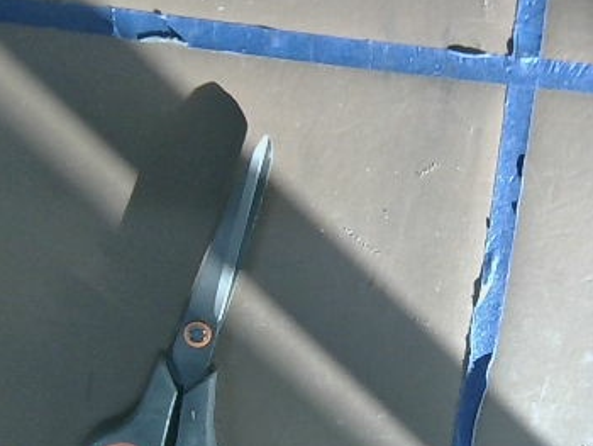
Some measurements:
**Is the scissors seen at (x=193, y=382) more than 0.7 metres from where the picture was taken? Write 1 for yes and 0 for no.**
0

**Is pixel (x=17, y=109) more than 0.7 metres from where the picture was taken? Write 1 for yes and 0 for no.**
0

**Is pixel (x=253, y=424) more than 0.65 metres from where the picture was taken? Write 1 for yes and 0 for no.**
0

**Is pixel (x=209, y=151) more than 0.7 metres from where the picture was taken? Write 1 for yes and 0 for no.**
0

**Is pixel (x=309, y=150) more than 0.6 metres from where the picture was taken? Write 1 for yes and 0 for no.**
0

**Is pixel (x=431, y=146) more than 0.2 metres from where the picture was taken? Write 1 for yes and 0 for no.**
1

